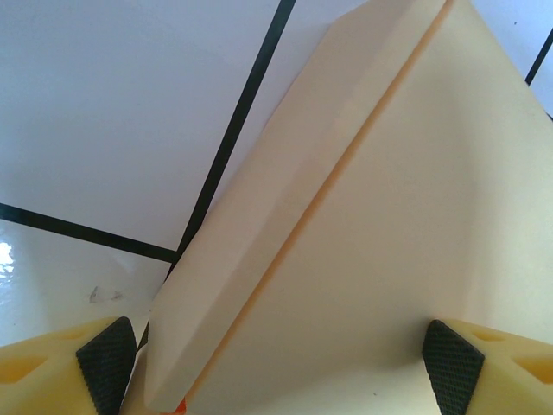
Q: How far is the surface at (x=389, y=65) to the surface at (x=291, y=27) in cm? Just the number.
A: 4.4
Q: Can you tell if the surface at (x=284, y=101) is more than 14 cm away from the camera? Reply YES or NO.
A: NO.
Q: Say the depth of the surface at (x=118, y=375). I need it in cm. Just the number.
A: 8.6
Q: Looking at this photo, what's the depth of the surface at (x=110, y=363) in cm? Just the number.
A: 8.2
